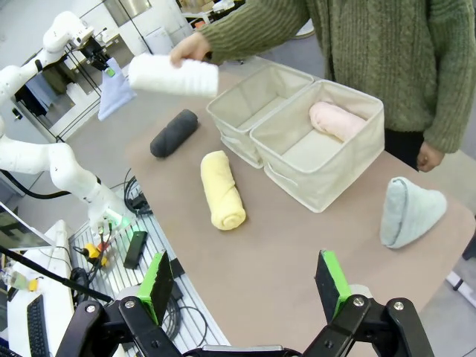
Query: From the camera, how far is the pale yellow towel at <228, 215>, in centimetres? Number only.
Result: 62.6
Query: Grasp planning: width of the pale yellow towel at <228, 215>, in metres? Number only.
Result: 0.076
